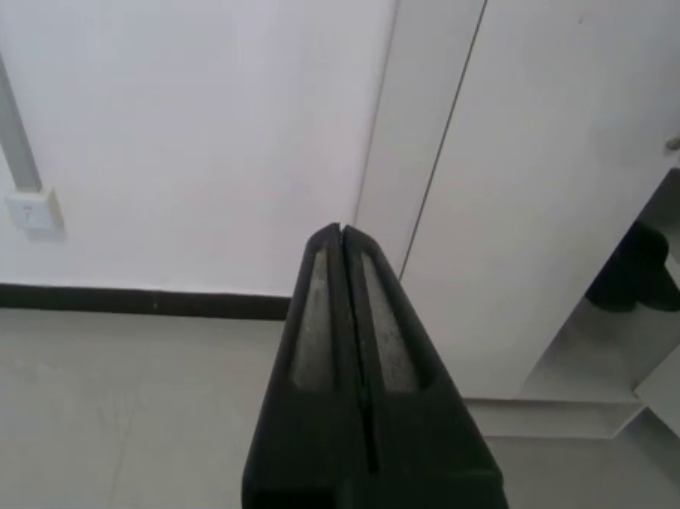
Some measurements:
Is it the case that the spot at pixel (558,409) is closer to the camera than the spot at pixel (88,217)? no
If you measured from the camera, would the spot at pixel (296,126) or the spot at pixel (667,485) be closer? spot at pixel (296,126)
What depth would a depth sensor at the camera report for the spot at pixel (562,129) (cm)? Round it. Just the number. 43
What's the depth to the spot at pixel (78,127) (cm)? Round it. Just the number. 62
dist the spot at pixel (88,217) to the spot at pixel (562,129) (cm)? Round it. Just the number. 63
